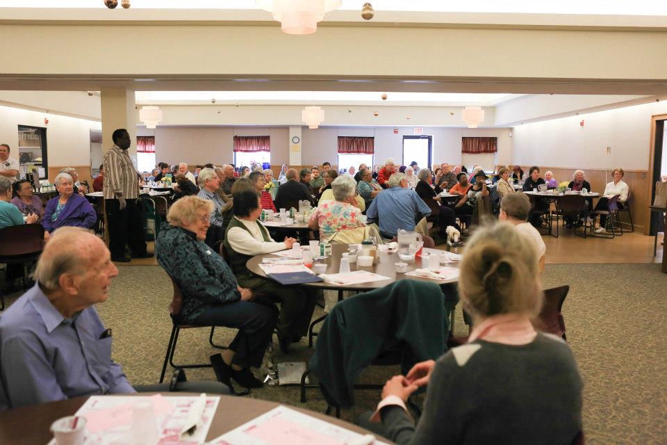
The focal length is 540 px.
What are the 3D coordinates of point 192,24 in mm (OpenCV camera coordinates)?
(-1942, -2728, 7492)

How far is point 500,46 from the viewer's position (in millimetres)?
7656

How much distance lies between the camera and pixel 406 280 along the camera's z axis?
8.63ft

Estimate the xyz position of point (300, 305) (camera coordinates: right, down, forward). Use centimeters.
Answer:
(-26, 64, 420)

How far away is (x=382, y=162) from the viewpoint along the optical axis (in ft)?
65.8

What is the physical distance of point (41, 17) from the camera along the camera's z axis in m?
7.31

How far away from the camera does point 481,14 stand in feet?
24.5

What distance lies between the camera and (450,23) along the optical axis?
744cm

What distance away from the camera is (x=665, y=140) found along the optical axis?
38.5 ft

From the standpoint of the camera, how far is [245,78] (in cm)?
791

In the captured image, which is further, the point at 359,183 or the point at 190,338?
the point at 359,183

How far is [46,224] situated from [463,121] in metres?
14.7

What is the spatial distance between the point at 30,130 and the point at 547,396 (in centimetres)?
1577

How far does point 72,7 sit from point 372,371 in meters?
6.68

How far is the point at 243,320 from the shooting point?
11.6ft

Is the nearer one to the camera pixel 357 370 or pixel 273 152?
pixel 357 370

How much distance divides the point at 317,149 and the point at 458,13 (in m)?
12.5

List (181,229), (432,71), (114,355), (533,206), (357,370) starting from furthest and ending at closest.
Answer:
(533,206) > (432,71) > (114,355) > (181,229) > (357,370)

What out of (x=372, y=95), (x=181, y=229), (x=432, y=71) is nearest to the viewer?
(x=181, y=229)

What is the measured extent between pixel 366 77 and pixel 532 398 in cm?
698

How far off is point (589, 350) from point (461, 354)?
3770 millimetres

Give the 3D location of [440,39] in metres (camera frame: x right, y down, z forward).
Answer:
(1.51, -2.57, 7.61)

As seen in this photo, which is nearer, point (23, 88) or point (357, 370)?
point (357, 370)
